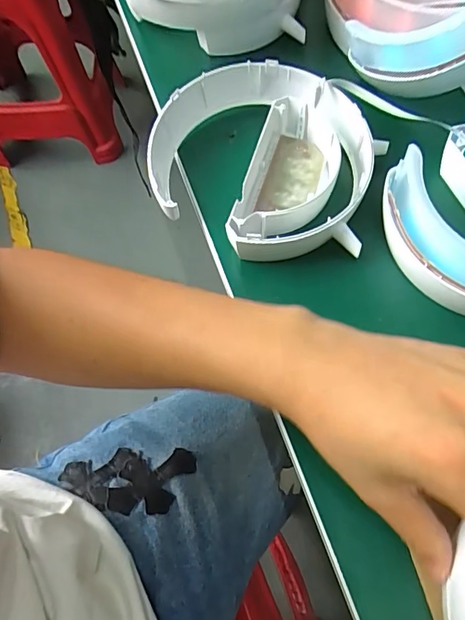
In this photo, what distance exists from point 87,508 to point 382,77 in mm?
400

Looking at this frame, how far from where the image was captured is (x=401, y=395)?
0.19m

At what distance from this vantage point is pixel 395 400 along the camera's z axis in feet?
0.61

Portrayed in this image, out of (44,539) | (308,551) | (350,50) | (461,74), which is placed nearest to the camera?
(44,539)

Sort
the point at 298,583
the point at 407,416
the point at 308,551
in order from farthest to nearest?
the point at 308,551 > the point at 298,583 > the point at 407,416

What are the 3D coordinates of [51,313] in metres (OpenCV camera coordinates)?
(-0.105, 0.006, 0.290)

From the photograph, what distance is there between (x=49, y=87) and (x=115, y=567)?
152.6 centimetres

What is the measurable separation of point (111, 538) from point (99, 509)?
26mm

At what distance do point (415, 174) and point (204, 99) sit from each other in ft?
0.56

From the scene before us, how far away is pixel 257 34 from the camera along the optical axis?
420mm

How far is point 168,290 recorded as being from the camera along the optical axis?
28.0cm

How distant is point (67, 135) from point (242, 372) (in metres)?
1.24

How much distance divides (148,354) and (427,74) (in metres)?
0.29

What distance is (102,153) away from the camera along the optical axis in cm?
131.4

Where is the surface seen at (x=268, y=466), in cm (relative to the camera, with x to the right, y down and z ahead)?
(3.5, 15.3, 42.1)

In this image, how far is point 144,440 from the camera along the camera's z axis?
1.326 ft

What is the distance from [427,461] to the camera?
0.557 feet

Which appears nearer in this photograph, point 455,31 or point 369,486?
point 369,486

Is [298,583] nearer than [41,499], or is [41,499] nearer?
[41,499]

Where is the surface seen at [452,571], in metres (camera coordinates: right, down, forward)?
(0.107, 0.128, 0.194)

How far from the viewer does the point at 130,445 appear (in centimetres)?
40.0

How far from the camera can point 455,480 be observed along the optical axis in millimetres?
163

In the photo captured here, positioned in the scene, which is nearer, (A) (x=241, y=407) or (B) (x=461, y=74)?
(B) (x=461, y=74)
